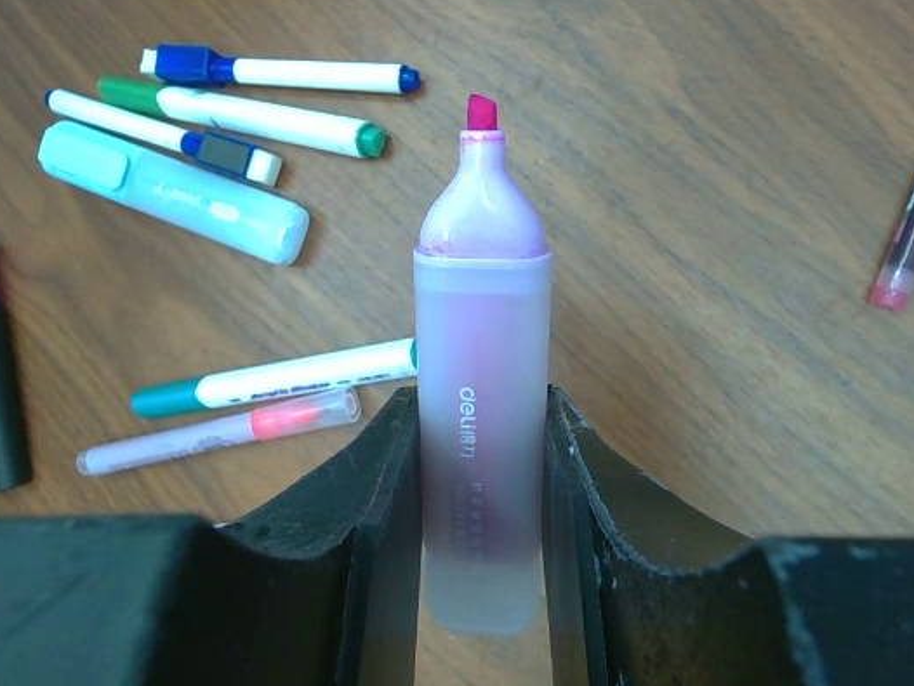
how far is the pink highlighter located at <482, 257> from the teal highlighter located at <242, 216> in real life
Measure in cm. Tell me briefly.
About 16.2 cm, straight-line.
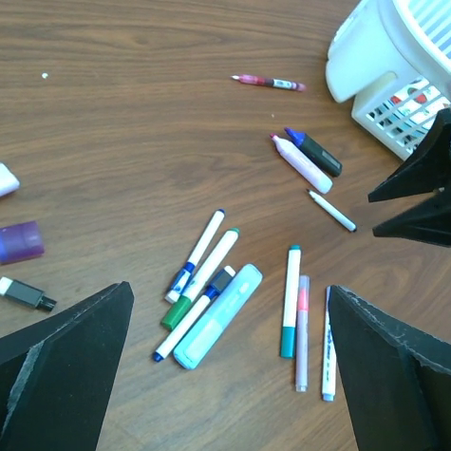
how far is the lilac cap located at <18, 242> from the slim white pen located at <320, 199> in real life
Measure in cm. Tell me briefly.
About 33.2 cm, straight-line.
